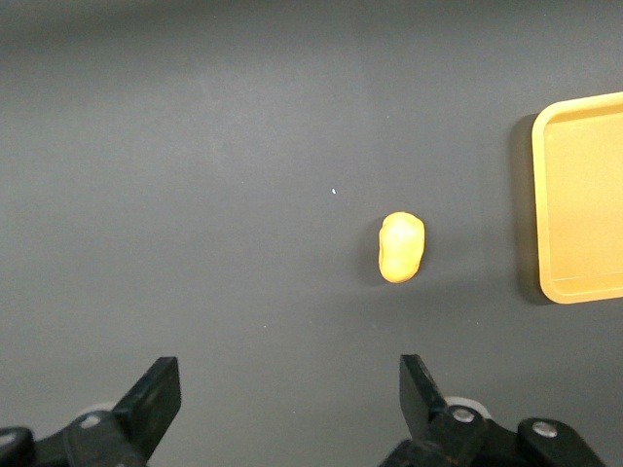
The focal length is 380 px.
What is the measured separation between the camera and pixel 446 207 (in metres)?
0.52

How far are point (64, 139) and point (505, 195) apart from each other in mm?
612

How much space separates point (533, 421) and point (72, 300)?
2.054 feet

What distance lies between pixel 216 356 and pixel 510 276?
445 mm

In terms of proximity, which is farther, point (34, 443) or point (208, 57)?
point (208, 57)

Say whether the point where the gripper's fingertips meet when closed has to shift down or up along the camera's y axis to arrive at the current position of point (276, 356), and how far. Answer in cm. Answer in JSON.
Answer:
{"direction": "down", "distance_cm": 11.7}

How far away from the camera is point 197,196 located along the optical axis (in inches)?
20.75

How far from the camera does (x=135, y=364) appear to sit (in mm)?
577

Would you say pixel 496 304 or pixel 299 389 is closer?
pixel 496 304

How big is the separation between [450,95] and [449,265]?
0.23 meters

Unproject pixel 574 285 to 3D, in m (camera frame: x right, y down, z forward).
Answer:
(0.362, 0.067, 0.520)

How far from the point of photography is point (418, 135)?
1.645 feet

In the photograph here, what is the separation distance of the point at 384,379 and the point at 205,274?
30.8cm

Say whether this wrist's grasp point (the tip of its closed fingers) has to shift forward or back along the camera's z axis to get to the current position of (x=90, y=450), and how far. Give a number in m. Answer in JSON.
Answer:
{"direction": "back", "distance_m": 0.074}

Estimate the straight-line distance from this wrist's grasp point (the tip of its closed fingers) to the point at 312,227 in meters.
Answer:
0.37

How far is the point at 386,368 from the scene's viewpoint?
22.18 inches

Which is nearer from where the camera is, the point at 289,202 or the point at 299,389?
the point at 289,202

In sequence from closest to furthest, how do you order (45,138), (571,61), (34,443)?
(34,443)
(571,61)
(45,138)

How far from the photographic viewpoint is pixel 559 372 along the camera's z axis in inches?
21.82

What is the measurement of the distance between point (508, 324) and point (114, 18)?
26.97 inches

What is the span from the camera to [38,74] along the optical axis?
0.51m

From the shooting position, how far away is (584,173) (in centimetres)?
49.8

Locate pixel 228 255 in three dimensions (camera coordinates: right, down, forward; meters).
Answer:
(-0.123, 0.025, 0.541)

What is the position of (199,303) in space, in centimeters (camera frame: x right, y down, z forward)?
(-17.0, 9.6, 55.5)

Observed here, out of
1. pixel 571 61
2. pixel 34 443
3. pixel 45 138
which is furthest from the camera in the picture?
pixel 45 138

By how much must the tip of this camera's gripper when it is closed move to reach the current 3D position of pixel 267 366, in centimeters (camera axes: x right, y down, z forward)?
(-6.1, 13.2, 40.5)

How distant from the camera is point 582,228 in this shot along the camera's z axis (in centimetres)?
51.2
